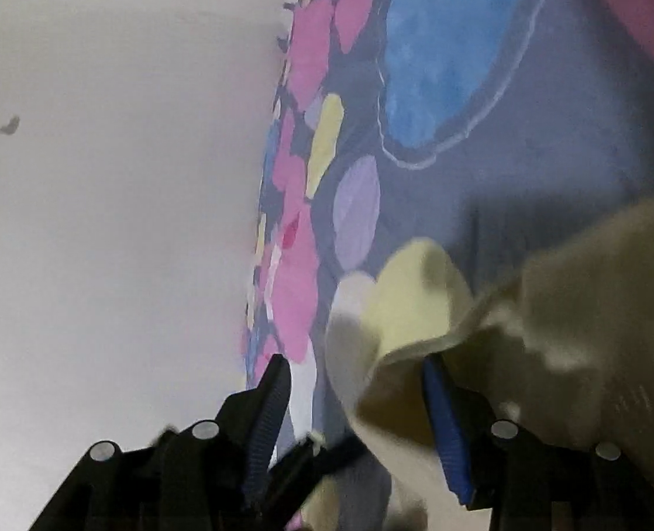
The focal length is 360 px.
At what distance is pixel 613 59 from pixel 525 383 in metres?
0.10

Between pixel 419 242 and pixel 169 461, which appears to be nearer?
pixel 169 461

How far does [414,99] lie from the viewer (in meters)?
0.17

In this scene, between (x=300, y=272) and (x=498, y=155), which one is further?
(x=300, y=272)

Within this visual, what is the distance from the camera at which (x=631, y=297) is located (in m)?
0.06

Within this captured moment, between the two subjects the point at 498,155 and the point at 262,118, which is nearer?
the point at 498,155

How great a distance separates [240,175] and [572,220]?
867 mm

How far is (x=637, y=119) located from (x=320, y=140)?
11.57 inches

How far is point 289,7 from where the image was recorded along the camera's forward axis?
629 mm

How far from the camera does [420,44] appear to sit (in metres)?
0.16

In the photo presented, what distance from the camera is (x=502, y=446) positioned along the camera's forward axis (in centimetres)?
6.5

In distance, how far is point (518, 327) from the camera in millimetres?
93

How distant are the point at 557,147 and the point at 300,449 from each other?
22.0 centimetres

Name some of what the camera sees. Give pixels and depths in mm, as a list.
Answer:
- white wall (65, 188): 756 mm
- patterned sheet (475, 188): 123 mm
- beige cloth (650, 304): 55 mm

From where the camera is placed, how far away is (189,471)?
63 mm

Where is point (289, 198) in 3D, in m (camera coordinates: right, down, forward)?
(-0.048, -0.084, 0.447)

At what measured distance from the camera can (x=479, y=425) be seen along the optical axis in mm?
75

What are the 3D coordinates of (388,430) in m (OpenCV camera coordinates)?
(0.019, 0.052, 0.105)
